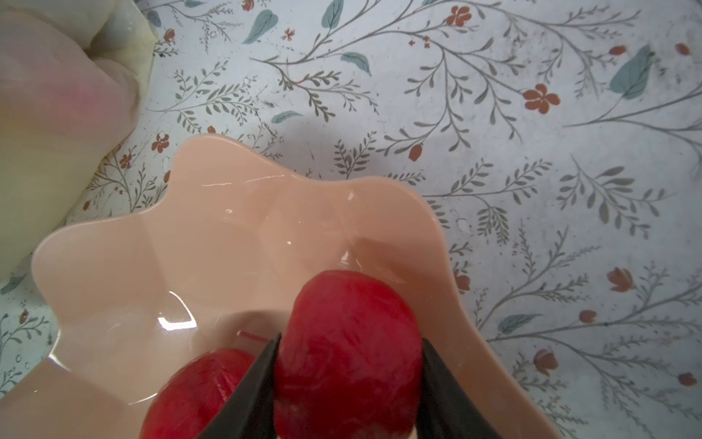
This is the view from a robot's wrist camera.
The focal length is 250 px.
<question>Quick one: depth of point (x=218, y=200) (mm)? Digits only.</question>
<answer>131</answer>
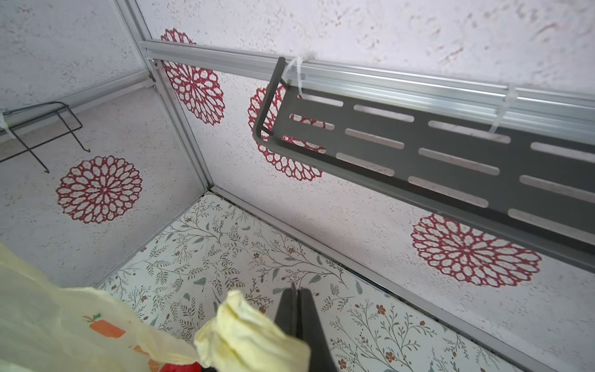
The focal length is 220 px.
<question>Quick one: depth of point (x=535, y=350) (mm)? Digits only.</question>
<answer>422</answer>
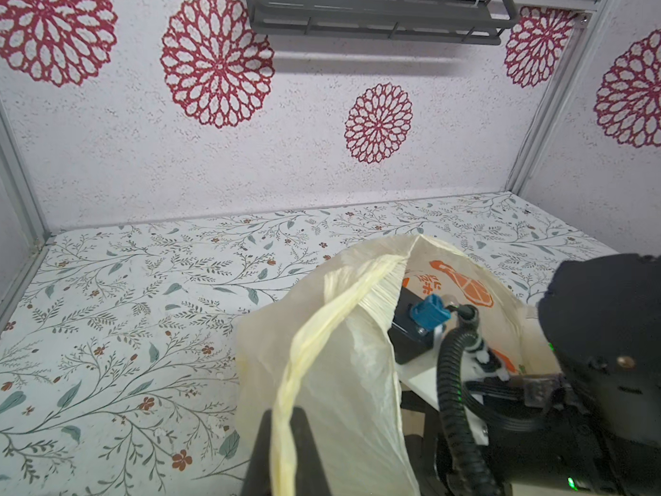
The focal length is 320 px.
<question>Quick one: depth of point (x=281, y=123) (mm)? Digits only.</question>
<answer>655</answer>
